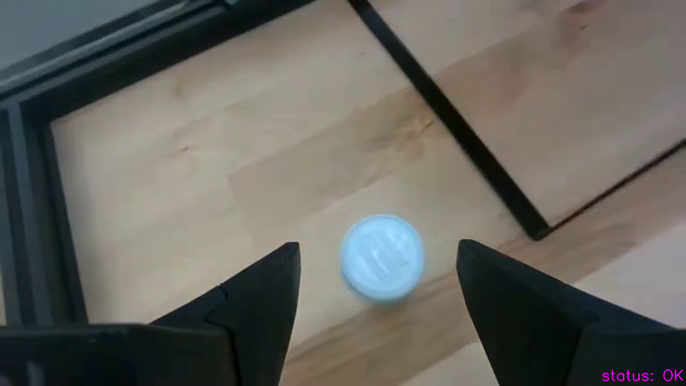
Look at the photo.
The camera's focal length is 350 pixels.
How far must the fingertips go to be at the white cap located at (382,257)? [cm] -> Approx. 0.4 centimeters
